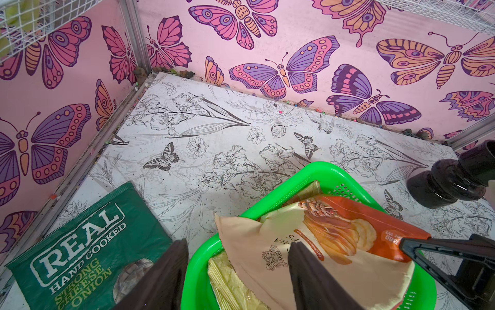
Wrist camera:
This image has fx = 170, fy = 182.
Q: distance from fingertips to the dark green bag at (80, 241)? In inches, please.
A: 14.0
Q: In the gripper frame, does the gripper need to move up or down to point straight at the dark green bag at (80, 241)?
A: down
